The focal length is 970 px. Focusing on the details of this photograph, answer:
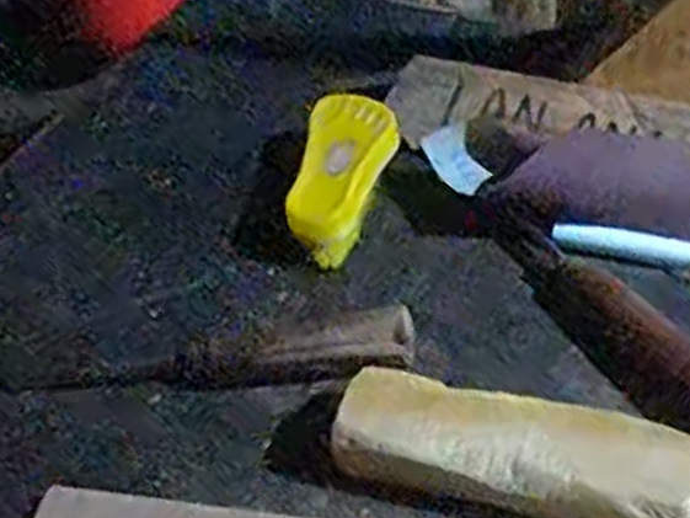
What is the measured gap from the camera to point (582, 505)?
1.481 feet

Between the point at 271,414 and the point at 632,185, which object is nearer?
the point at 271,414

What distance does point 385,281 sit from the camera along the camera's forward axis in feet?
1.96

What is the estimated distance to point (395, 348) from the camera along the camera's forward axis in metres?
0.54

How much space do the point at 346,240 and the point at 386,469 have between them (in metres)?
0.18

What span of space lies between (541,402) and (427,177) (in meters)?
0.21

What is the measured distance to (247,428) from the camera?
1.796 ft

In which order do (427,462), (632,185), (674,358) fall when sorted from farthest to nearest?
(632,185)
(674,358)
(427,462)

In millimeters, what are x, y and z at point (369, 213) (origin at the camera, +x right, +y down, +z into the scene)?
(16, -29, 622)

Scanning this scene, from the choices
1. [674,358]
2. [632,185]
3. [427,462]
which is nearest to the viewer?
[427,462]

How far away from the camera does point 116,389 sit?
537mm

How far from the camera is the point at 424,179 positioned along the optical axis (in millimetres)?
641

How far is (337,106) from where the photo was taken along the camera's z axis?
25.44 inches

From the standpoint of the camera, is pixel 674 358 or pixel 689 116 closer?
pixel 674 358

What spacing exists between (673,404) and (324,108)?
0.958 feet

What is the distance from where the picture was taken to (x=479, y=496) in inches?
18.33

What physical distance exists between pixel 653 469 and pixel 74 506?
28.5 centimetres

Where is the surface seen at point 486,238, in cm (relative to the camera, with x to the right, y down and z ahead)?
(8.9, -1.3, 60.2)

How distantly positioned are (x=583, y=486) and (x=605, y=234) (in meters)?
0.19

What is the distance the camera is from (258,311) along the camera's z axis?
60.6 centimetres

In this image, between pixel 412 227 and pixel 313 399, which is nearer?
pixel 313 399

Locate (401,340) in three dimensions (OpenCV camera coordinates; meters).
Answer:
(0.032, 0.045, 0.543)

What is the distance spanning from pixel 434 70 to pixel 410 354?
23.0 centimetres
